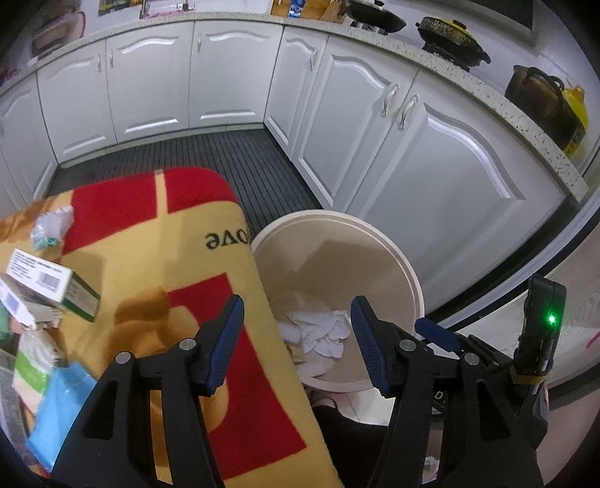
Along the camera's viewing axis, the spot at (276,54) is 93.5 centimeters out.
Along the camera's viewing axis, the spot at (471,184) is 37.7 centimeters out.
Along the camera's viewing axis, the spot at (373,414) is 54.0 centimeters out.
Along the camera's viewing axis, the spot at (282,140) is 112.3 centimeters out.
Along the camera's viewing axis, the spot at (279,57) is 93.5 centimeters out.
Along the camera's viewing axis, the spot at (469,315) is 33.3 centimeters out.
